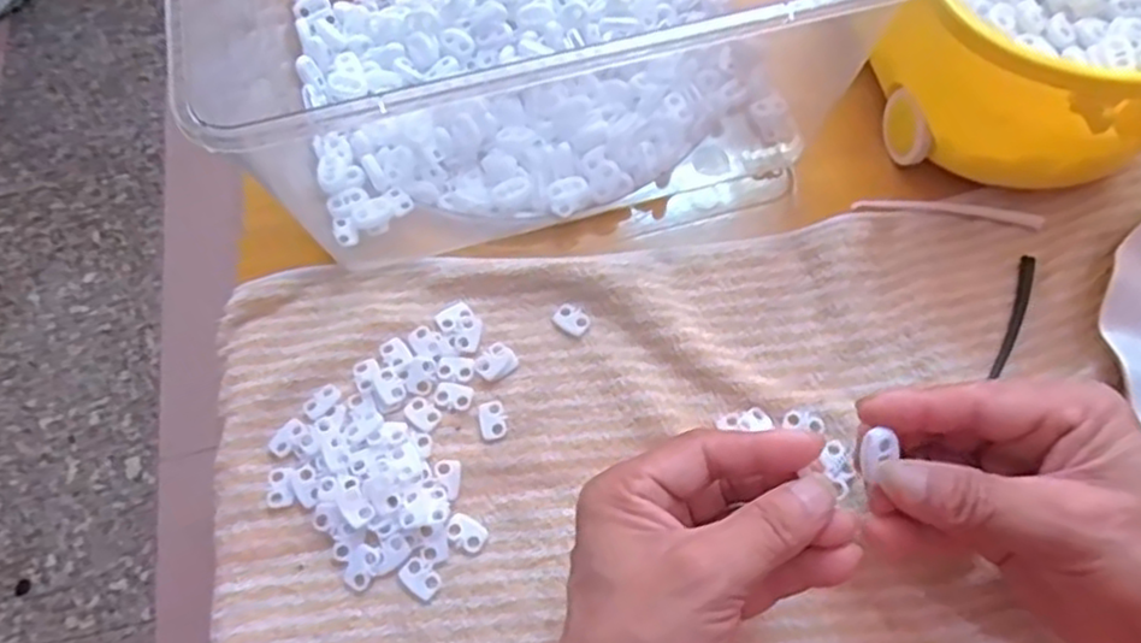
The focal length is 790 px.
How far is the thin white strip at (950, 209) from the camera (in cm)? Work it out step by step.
Edges: (857, 201), (1045, 220)
True size ≈ 9.9 cm
Apparent size = √((1045 - 857)² + (220 - 201)²) = 189 px
Depth = focal length × true size / apparent size = 790 × 9.9 / 189 = 41.4 cm
